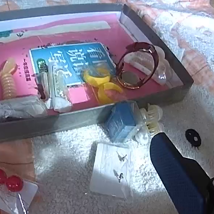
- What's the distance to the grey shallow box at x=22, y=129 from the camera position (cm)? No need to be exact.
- The camera is 22 cm from the grey shallow box at x=22, y=129.
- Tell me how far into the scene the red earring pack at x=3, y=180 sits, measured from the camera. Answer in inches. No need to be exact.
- Roughly 7 in from the viewpoint.
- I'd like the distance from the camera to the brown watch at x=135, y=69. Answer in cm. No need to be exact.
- Estimated at 34 cm.
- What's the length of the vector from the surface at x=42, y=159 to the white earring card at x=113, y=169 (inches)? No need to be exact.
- Around 3 in, point to point.
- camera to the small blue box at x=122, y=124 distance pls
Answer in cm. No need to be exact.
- Roughly 24 cm from the viewpoint.
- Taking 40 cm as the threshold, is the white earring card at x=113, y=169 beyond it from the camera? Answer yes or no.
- no
